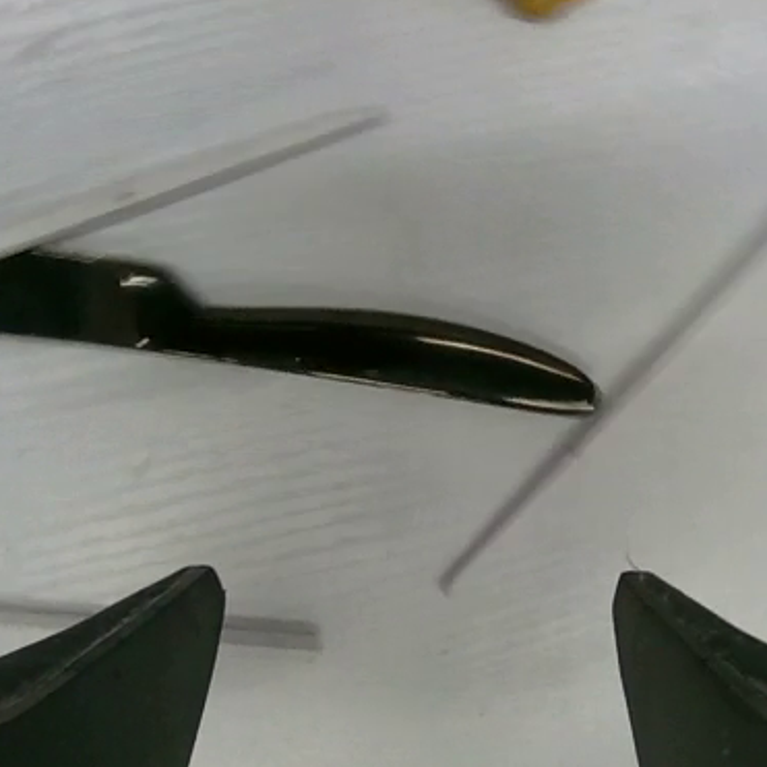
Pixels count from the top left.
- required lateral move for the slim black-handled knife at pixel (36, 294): Left
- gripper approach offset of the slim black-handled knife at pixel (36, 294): 5.2cm
